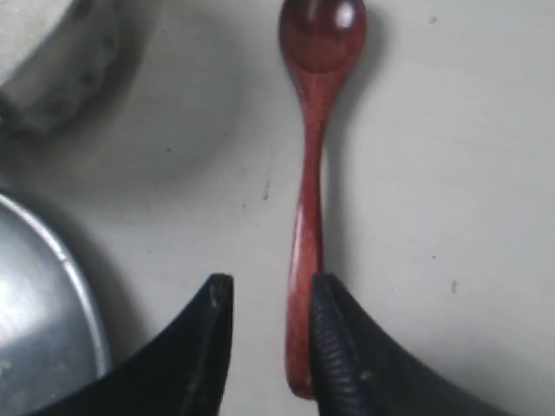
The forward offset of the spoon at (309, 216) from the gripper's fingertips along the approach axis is 5 cm.
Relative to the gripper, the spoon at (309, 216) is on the right.
